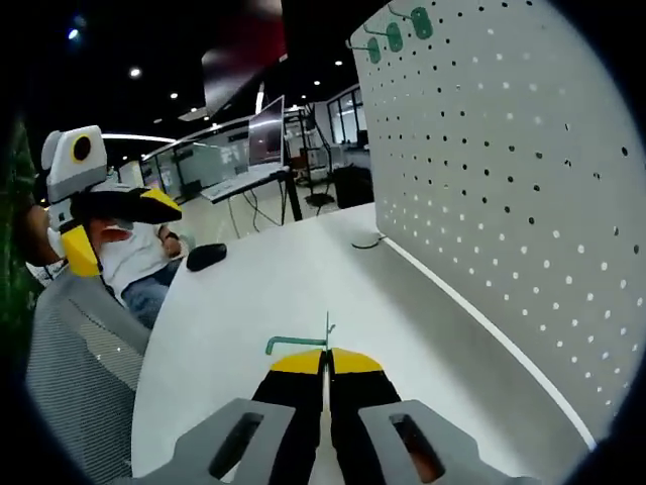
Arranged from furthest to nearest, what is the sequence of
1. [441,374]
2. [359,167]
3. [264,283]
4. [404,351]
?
[359,167]
[264,283]
[404,351]
[441,374]

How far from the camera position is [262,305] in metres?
0.271

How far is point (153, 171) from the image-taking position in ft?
14.307

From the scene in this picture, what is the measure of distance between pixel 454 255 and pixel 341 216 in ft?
1.068

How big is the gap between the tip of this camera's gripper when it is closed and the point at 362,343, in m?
0.086

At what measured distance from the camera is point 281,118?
21.87 inches

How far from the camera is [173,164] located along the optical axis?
453.2 cm

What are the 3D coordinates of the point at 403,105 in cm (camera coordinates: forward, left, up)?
(20.2, -9.3, 17.4)

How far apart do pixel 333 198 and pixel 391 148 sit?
3104 mm

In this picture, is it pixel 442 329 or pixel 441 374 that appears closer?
pixel 441 374

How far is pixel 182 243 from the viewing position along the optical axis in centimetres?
86.6

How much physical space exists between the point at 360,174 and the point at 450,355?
243.0 centimetres

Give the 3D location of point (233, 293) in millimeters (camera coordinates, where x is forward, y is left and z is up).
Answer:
(303, 143, -67)

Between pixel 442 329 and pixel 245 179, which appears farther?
pixel 245 179

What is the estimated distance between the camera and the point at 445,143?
17.0 cm

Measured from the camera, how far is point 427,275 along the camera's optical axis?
269mm

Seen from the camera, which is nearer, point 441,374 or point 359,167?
point 441,374

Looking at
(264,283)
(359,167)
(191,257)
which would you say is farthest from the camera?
(359,167)

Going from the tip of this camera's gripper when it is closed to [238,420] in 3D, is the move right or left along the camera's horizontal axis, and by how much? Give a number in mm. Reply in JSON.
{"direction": "left", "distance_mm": 38}

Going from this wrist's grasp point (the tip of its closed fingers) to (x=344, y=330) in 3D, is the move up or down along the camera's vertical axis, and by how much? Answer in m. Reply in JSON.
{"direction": "down", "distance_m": 0.032}

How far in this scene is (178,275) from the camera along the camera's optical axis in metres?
0.382

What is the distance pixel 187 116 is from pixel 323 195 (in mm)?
4157

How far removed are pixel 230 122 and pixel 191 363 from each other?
6.360m

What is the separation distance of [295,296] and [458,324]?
207mm

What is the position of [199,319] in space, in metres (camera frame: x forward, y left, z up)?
(0.257, 0.183, -0.101)

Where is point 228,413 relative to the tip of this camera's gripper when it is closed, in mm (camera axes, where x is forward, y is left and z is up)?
(-81, 42, 4)

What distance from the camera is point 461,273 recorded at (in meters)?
0.203
